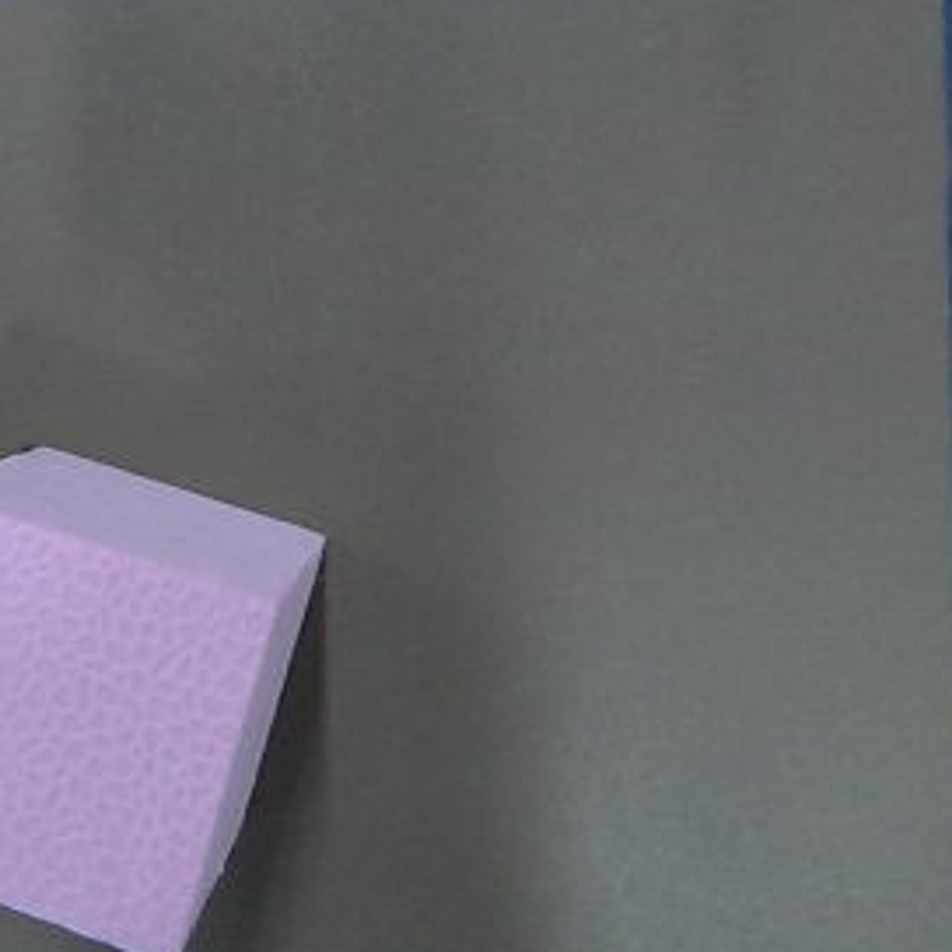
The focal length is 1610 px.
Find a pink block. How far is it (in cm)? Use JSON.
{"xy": [89, 628], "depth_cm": 25.4}
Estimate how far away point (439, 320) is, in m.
0.31
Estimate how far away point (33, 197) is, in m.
0.32
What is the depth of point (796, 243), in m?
0.31
